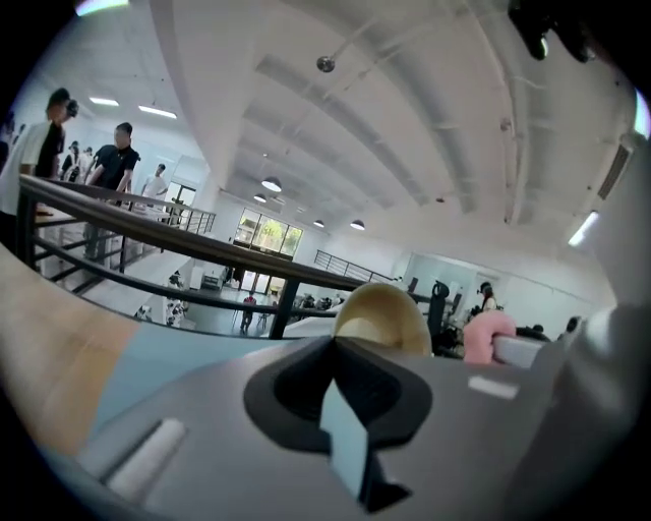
Q: ok so the spot at (433, 316) and the spot at (406, 136), which one is further away from the camera in this shot
A: the spot at (406, 136)
Q: Please report the distance between the lens and the spot at (457, 269).
A: 5.03 meters
Q: Measure the straight-line distance from the spot at (359, 153) to the spot at (256, 216).
A: 5.36 meters
Q: what depth is the spot at (306, 249) at
A: 7.81 meters
